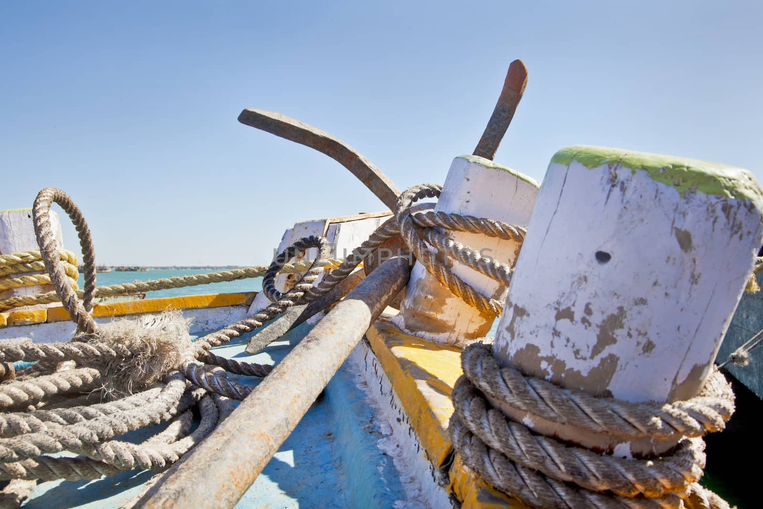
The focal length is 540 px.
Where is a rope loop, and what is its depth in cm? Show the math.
Pixel: (55, 261)
Edges: (47, 188), (88, 333)
Apparent size = √((88 − 47)² + (333 − 188)²) = 151 px
Real size ≈ 26.1 cm
Distance = focal length × real size ÷ apparent size = 540 × 26.1 ÷ 151 = 93.3 cm
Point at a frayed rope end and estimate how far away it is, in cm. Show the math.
Pixel: (147, 349)
Edges: (105, 377), (190, 322)
Apparent size = √((190 − 105)² + (377 − 322)²) = 101 px
Real size ≈ 15.3 cm
Distance = focal length × real size ÷ apparent size = 540 × 15.3 ÷ 101 = 81.8 cm
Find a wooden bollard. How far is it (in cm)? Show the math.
Pixel: (479, 202)
Edges: (433, 339), (501, 166)
Apparent size = √((501 − 433)² + (339 − 166)²) = 186 px
Real size ≈ 30.4 cm
Distance = focal length × real size ÷ apparent size = 540 × 30.4 ÷ 186 = 88.3 cm
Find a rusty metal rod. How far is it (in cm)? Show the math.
Pixel: (326, 149)
Edges: (246, 109), (398, 192)
Apparent size = √((398 − 246)² + (192 − 109)²) = 173 px
Real size ≈ 41.2 cm
Distance = focal length × real size ÷ apparent size = 540 × 41.2 ÷ 173 = 128.6 cm
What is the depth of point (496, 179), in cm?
84.2
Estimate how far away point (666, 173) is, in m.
0.419
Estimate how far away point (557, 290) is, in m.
0.455
